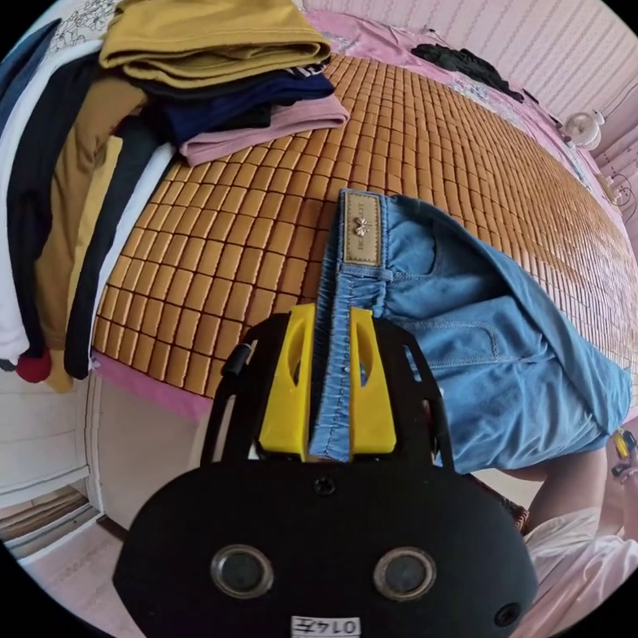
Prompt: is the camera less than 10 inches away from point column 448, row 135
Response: no

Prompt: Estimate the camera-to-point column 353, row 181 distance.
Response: around 11.7 inches

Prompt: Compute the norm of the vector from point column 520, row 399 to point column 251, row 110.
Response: around 22.0 inches

